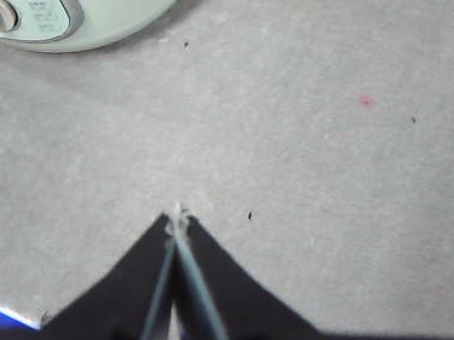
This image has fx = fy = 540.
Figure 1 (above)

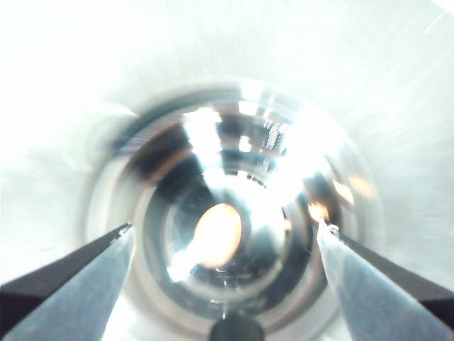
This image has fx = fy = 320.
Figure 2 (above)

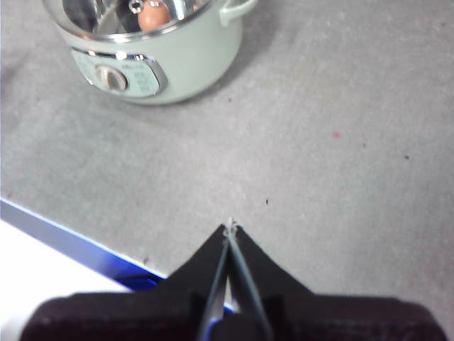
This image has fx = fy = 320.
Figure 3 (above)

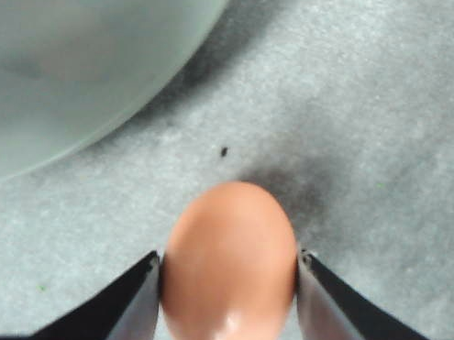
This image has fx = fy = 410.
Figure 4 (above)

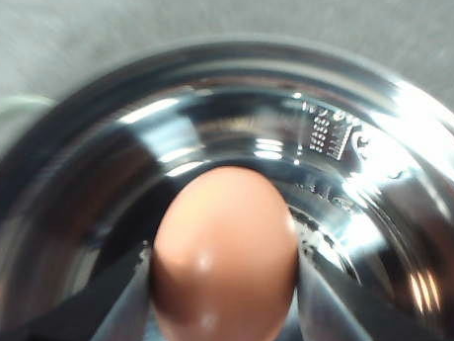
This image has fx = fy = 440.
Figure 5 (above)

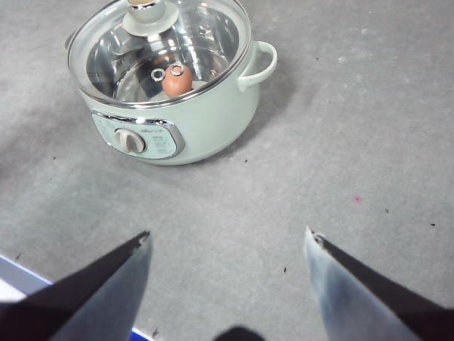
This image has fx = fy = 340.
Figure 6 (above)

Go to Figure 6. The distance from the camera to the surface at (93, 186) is 49.8 cm.
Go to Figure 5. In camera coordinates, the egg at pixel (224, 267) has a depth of 11.0 cm.
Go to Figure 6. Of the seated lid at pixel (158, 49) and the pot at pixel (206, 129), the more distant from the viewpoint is the seated lid.
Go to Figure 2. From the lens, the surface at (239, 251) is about 33.4 cm away.
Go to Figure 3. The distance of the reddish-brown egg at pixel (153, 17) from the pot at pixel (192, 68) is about 8.8 cm.
